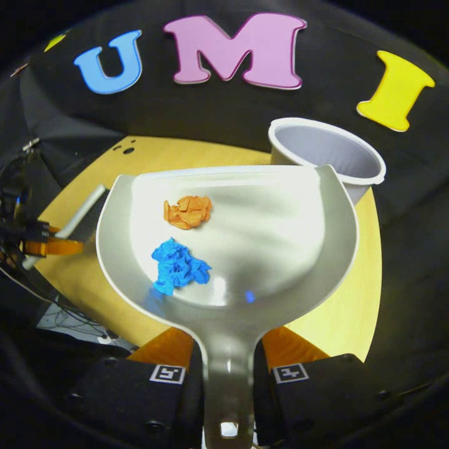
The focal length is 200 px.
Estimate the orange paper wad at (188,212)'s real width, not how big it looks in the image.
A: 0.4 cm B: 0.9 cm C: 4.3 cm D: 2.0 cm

C: 4.3 cm

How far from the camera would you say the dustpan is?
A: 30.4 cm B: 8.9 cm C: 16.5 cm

C: 16.5 cm

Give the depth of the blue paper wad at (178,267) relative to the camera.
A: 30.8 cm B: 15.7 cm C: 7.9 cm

B: 15.7 cm

